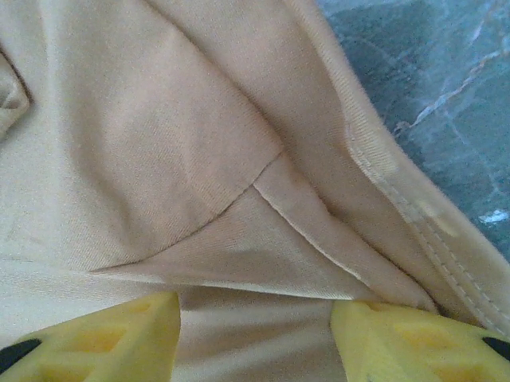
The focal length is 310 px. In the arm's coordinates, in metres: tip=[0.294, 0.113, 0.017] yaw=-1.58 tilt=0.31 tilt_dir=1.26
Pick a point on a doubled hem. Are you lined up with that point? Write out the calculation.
Doubled hem: at (398, 200)
Where the gripper would land: (259, 305)
Gap right in the picture ≈ 0.034 m
Gap up in the picture ≈ 0.037 m
Picture right, in the arm's axes = (cos(yaw), sin(yaw)) = (cos(-1.58), sin(-1.58)) = (-0.009, -1.000)
Picture up, in the arm's axes = (-sin(yaw), cos(yaw)) = (1.000, -0.009)
Move = gap right × picture right + gap up × picture up = 0.034 × (-0.009, -1.000) + 0.037 × (1.000, -0.009) = (0.037, -0.034) m
Goal = tip + move = (0.294, 0.113) + (0.037, -0.034) = (0.331, 0.079) m
Length of the move = √(0.037² + (-0.034)²) = 0.050 m
Lined up (within 0.02 m)? 0.050 ≥ 0.02, so no
